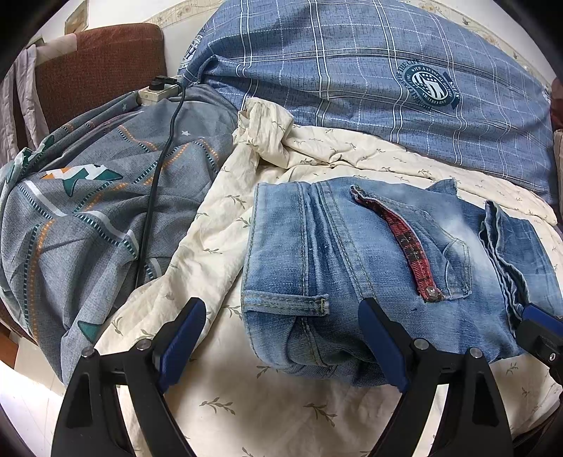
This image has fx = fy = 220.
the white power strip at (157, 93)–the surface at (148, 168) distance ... 27.1 cm
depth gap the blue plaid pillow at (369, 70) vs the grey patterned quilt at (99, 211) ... 17.3 cm
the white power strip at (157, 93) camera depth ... 31.3 cm
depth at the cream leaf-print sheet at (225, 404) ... 11.4 cm
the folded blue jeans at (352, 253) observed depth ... 14.2 cm
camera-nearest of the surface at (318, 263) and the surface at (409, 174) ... The surface at (318, 263)
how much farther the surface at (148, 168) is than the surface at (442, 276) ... 7.3 cm
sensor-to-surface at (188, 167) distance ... 22.9 cm
